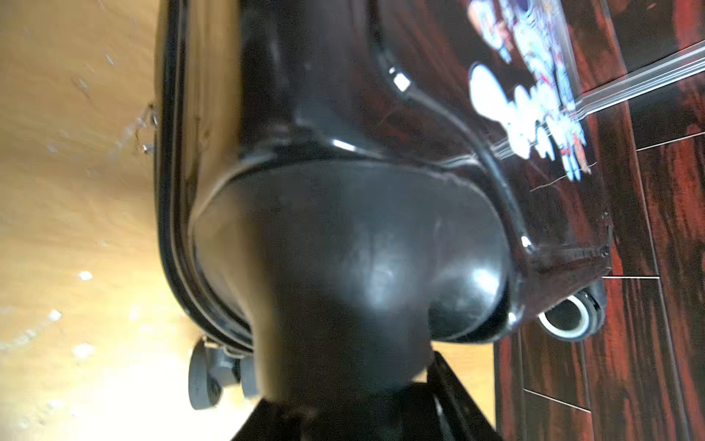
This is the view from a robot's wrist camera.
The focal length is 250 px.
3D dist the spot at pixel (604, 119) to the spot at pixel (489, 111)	67.7 cm
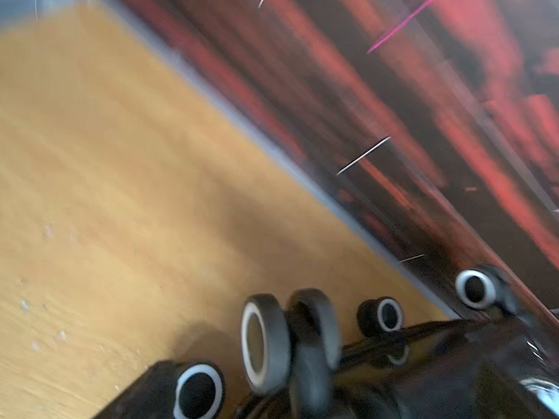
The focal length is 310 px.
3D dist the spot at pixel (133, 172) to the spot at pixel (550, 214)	53.7 cm
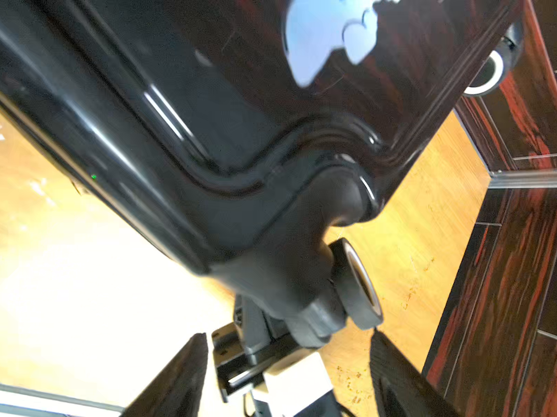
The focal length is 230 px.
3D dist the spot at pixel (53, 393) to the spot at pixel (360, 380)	47.3 cm
